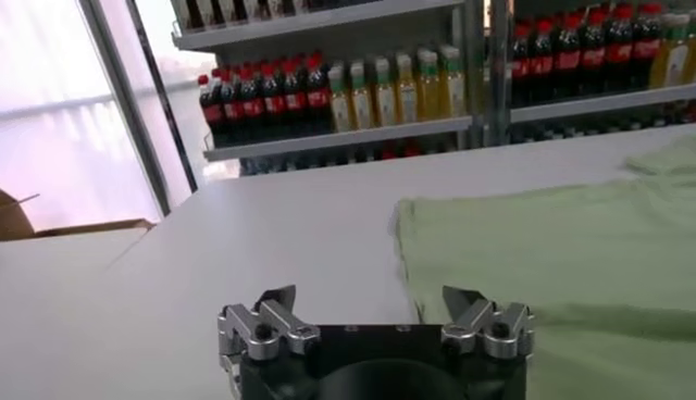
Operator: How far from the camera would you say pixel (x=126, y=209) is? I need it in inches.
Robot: 85.7 in
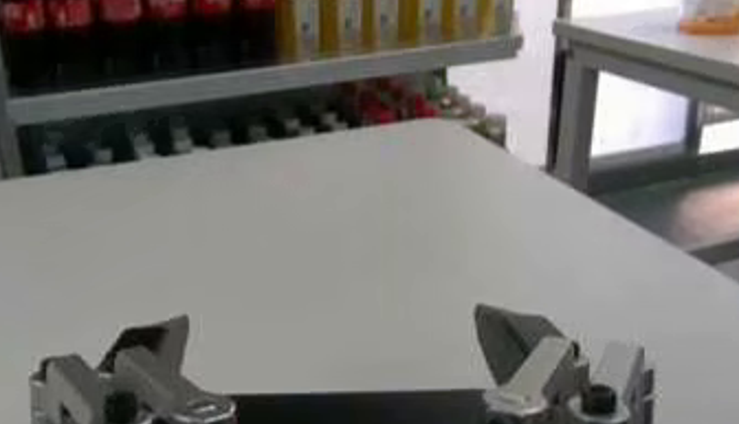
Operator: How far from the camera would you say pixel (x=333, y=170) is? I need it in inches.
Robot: 23.7 in
